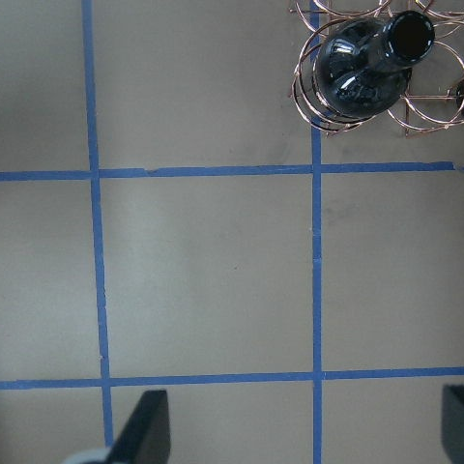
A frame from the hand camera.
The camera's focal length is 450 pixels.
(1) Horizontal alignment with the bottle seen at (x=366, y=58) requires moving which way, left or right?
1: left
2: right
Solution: 2
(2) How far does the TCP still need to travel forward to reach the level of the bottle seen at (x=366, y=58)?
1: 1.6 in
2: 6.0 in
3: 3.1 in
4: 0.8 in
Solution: 2
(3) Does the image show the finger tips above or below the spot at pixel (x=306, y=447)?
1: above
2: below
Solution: 1
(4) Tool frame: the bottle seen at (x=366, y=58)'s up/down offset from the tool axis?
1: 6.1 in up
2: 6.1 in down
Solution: 1
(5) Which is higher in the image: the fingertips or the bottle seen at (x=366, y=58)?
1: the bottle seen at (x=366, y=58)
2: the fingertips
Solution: 1
